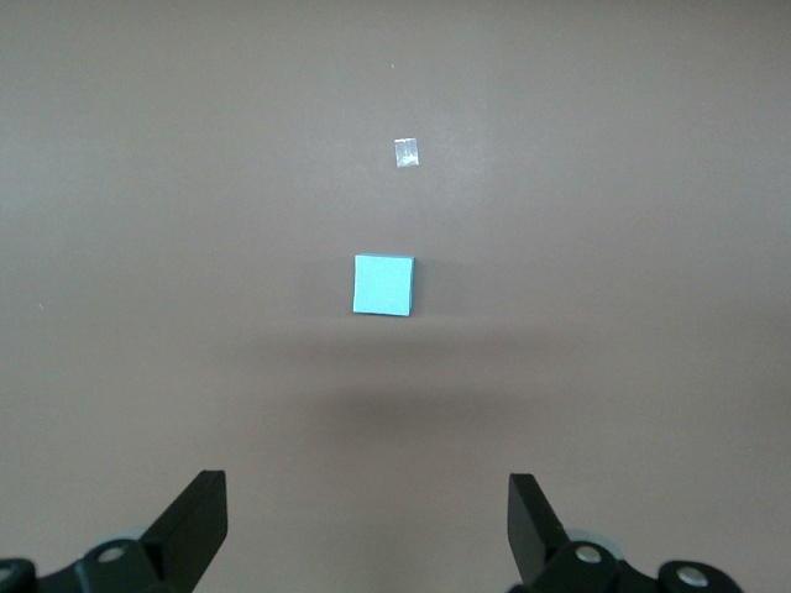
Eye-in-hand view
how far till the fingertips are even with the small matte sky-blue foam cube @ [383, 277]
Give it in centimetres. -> Approximately 34.5 cm
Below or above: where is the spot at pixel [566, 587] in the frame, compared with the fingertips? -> Below
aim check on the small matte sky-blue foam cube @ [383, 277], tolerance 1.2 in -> No
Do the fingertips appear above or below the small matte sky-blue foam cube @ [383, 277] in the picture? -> Below
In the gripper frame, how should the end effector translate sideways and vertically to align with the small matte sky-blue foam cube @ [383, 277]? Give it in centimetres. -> 0.7 cm left; 5.8 cm up
